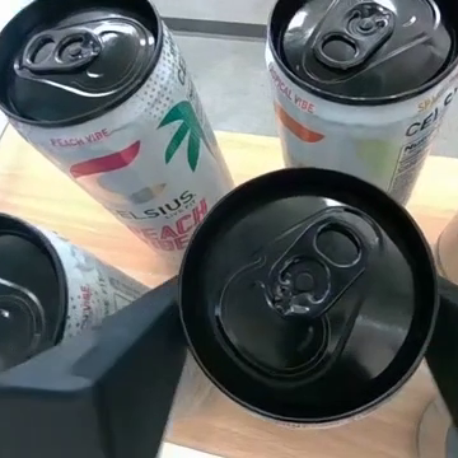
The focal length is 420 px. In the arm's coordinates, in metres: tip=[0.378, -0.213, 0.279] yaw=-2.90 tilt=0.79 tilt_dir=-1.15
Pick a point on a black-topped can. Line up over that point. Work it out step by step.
Black-topped can: at (307, 293)
Spot straight below the gripper: (312, 299)
Error right in the picture ~ 0.001 m
Error up in the picture ~ -0.004 m
Picture right, in the arm's axes = (cos(yaw), sin(yaw)) = (cos(-2.90), sin(-2.90)) = (-0.971, -0.239)
Picture up, in the arm's axes = (-sin(yaw), cos(yaw)) = (0.239, -0.971)
Move = error right * picture right + error up * picture up = 0.001 * (-0.971, -0.239) + (-0.004) * (0.239, -0.971) = (-0.002, 0.004) m
Goal = tip + move = (0.378, -0.213) + (-0.002, 0.004) = (0.376, -0.209) m
Distance to move = sqrt((-0.002)**2 + 0.004**2) = 0.004 m
Lined up before moving (within 0.02 m)? 0.004 < 0.02, so yes
